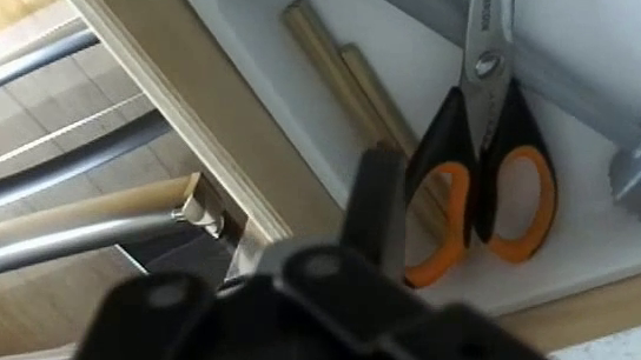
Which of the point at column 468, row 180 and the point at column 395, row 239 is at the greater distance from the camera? The point at column 468, row 180
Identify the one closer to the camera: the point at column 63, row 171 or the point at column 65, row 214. The point at column 65, row 214
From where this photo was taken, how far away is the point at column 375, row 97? 42.1 cm
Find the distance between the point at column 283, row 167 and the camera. 39.3 cm
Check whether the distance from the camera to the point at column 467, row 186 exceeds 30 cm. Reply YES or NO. YES
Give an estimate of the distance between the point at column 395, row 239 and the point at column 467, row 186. 27.8 cm
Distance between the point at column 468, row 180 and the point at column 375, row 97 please 6.1 cm
